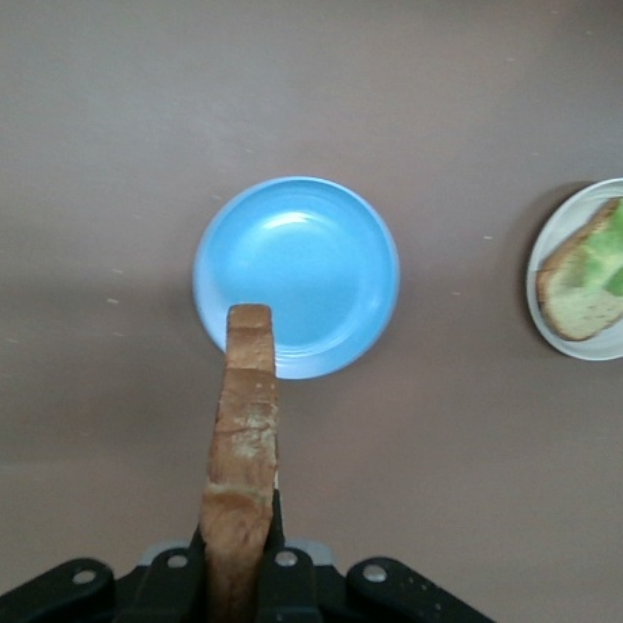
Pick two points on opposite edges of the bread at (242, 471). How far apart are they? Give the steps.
Real size ~ 1.8 cm
Edge pixels: (208, 468), (275, 475)
Apparent size = sqrt((275 - 208)**2 + (475 - 468)**2) = 67 px
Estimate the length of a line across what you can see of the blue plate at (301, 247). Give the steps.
Real size ~ 20.1 cm
Edge pixels: (206, 230), (387, 319)
Apparent size = sqrt((387 - 206)**2 + (319 - 230)**2) = 202 px
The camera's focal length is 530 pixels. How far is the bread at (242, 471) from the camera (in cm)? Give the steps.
Distance from the camera = focal length * real size / apparent size = 530 * 1.8 / 67 = 14.2 cm
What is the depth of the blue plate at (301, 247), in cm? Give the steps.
Distance from the camera = focal length * real size / apparent size = 530 * 20.1 / 202 = 52.7 cm
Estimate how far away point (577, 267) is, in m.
0.550
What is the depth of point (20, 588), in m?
0.107
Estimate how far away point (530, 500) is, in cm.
64.1
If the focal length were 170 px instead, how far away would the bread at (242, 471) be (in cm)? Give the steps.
Distance from the camera = focal length * real size / apparent size = 170 * 1.8 / 67 = 4.6 cm
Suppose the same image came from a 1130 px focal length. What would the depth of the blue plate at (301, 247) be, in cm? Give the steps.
Distance from the camera = focal length * real size / apparent size = 1130 * 20.1 / 202 = 112.4 cm
